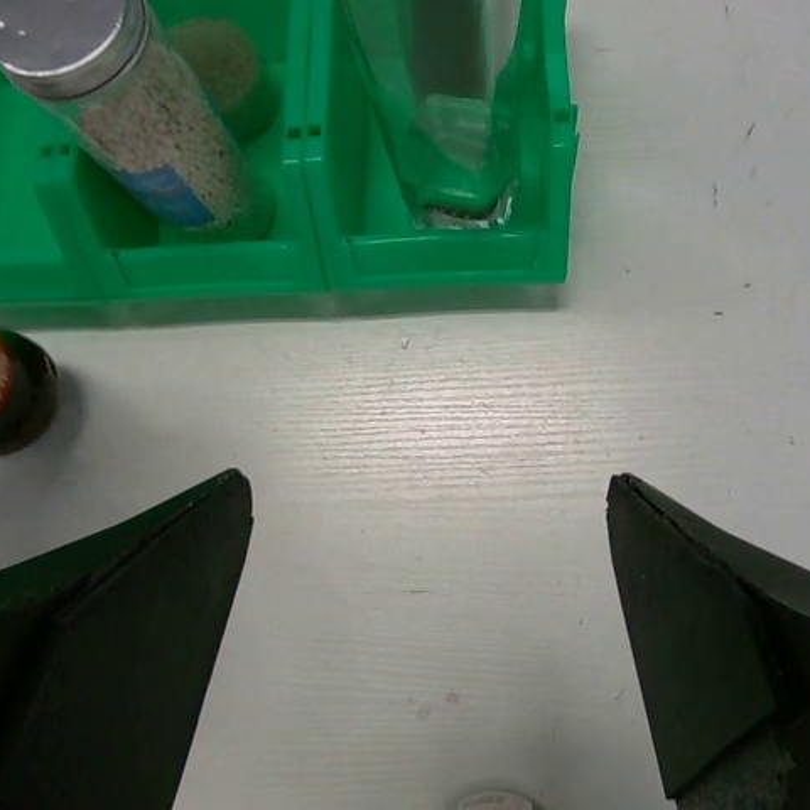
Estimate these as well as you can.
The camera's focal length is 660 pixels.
Is the bright green tray at x=22, y=223 further left than the gripper is? Reply YES or NO.
YES.
How far does the arm still need to advance before the fingertips are even with the bright green tray at x=22, y=223, in inches?
About 10.1 inches, forward only.
